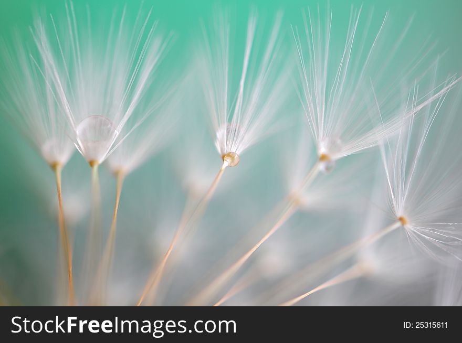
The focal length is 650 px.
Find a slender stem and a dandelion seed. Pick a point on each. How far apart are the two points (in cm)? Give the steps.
Slender stem: pixel (178, 232), depth ≈ 2.8 cm
Dandelion seed: pixel (238, 110), depth ≈ 2.8 cm
Gap in the image plane ≈ 0.6 cm
Depth gap = 2.8 - 2.8 = 0.0 cm
Distance = √(gap in the image plane² + depth gap²) = √(0.6² + 0.0²) = 0.6 cm
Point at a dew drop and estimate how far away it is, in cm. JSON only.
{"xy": [95, 137], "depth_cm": 2.4}
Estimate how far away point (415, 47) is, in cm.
3.4
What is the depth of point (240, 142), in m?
0.027
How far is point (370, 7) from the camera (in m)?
0.035
